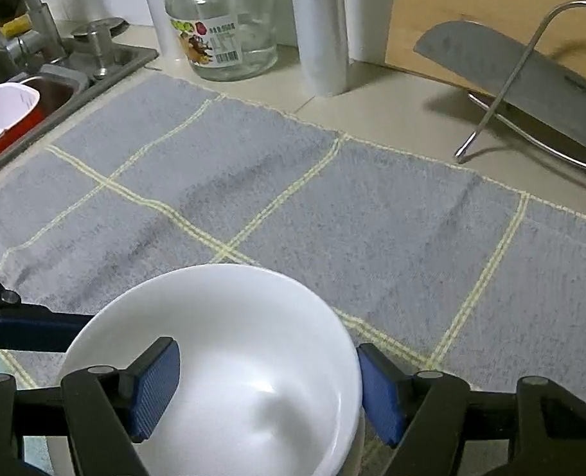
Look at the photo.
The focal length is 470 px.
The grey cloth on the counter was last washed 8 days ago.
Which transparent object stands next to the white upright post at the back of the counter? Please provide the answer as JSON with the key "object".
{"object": "glass jar"}
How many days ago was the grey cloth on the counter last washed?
The grey cloth was last washed 8 days ago.
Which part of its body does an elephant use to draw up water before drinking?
An elephant uses its trunk to draw up water.
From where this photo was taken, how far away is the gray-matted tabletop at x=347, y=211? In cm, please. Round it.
The gray-matted tabletop at x=347, y=211 sits about 33 cm away.
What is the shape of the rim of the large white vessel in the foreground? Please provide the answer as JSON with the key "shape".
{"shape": "round"}
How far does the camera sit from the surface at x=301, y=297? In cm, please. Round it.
Roughly 16 cm from the viewpoint.
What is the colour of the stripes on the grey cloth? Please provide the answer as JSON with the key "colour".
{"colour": "yellow"}
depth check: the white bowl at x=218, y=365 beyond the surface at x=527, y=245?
no
